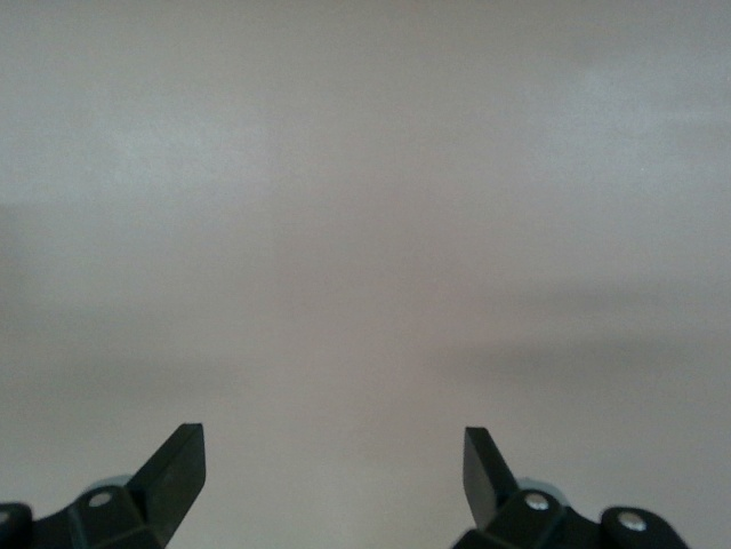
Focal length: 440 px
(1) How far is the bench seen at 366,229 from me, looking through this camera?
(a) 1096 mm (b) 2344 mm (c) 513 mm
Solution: c
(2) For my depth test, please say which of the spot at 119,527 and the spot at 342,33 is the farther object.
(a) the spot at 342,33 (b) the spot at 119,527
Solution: a
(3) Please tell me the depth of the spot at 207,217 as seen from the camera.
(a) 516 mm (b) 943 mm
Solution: a
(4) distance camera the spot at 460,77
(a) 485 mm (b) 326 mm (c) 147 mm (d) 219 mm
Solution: a
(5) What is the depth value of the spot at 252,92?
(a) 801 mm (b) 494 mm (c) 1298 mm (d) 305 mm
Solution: b
